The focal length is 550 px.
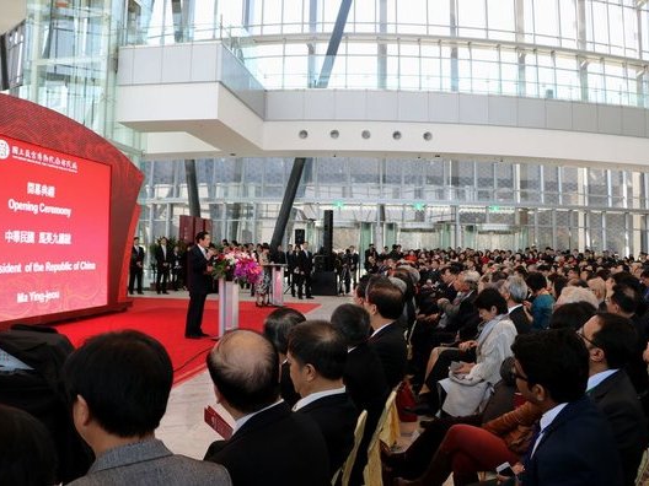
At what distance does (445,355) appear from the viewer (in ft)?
15.7

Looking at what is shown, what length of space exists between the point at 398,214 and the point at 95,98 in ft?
38.4

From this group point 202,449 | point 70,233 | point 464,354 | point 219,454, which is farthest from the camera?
point 70,233

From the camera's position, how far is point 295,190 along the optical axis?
17335 mm

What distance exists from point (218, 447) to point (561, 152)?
51.7 ft

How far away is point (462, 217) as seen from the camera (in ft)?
65.4

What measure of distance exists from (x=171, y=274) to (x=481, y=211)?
1111 centimetres

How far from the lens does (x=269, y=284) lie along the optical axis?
12.8 metres

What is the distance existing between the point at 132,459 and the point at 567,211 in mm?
21933

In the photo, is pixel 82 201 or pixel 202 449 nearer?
pixel 202 449

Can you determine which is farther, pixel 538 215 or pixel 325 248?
pixel 538 215

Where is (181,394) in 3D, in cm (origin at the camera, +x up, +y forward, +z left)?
(-144, 523, 136)

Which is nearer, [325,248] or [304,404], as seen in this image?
[304,404]

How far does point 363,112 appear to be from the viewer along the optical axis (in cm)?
1509

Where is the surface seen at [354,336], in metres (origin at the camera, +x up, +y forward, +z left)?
(-0.51, 2.99, -0.16)

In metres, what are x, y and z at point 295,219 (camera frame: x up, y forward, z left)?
(0.88, 20.16, 1.06)

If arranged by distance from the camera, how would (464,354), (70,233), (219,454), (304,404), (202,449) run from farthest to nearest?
(70,233), (464,354), (202,449), (304,404), (219,454)

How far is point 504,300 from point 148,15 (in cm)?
1118

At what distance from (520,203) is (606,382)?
732 inches

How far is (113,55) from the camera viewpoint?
11763mm

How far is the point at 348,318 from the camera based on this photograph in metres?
3.03

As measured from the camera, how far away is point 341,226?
2034cm

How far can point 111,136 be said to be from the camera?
11746mm
